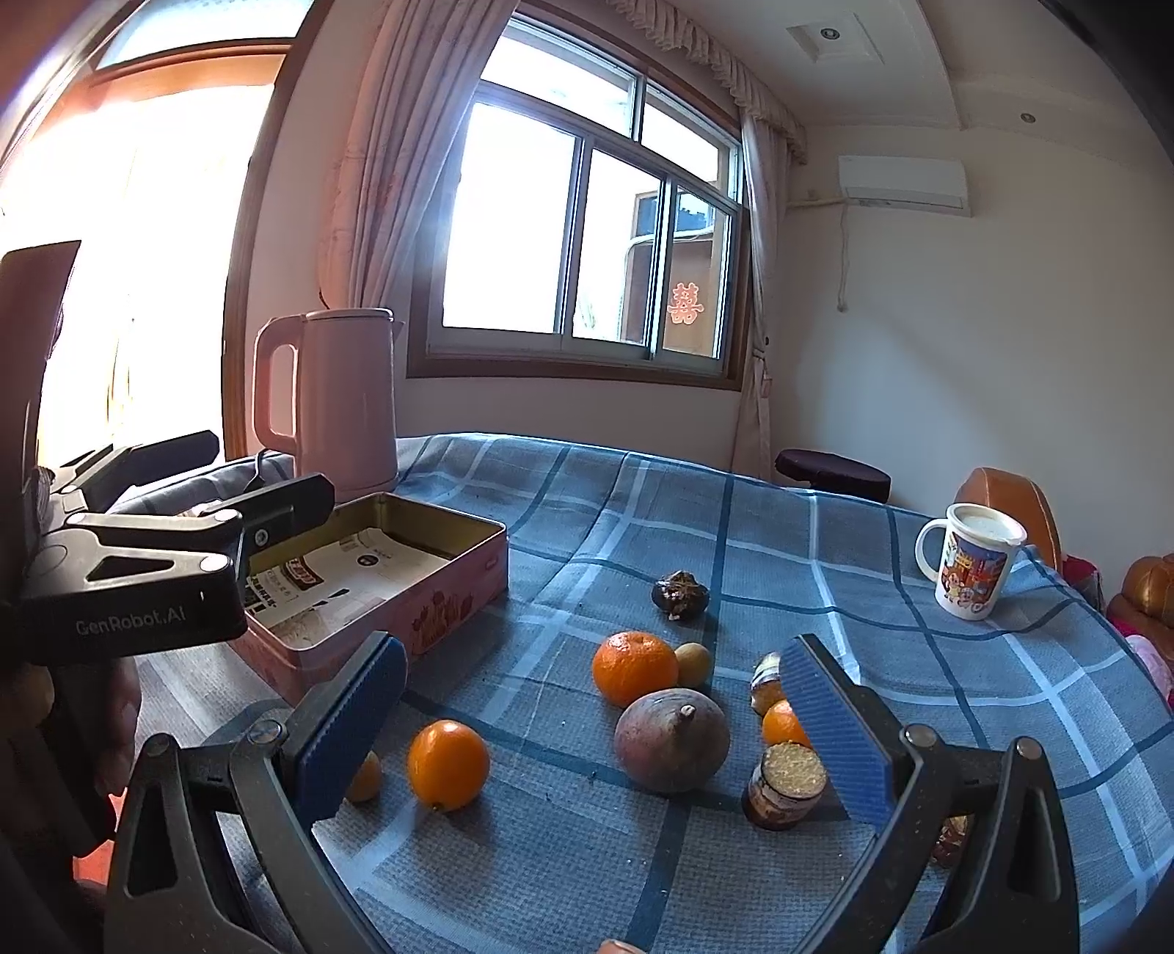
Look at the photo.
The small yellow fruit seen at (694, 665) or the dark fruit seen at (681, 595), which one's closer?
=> The small yellow fruit
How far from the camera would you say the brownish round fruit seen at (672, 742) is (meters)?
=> Around 0.162 m
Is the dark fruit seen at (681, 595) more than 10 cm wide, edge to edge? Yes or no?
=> No
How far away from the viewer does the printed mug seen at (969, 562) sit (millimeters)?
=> Around 316 mm
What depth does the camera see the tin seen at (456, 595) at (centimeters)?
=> Around 28.2 cm
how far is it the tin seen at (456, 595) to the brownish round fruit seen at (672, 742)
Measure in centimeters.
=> Around 17.5 cm
